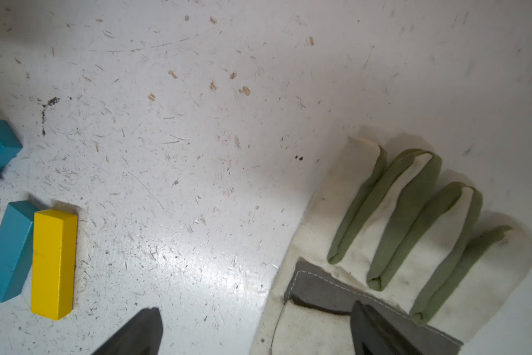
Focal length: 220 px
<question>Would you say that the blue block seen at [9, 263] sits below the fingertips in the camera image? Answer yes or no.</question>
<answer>No</answer>
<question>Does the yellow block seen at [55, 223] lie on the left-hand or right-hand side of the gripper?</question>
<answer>Left</answer>
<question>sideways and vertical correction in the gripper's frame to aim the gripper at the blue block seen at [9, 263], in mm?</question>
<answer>Left 219 mm, down 53 mm</answer>
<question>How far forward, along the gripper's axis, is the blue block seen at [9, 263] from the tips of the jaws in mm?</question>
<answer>92 mm</answer>
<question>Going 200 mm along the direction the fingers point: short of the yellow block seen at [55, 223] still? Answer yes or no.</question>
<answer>No</answer>
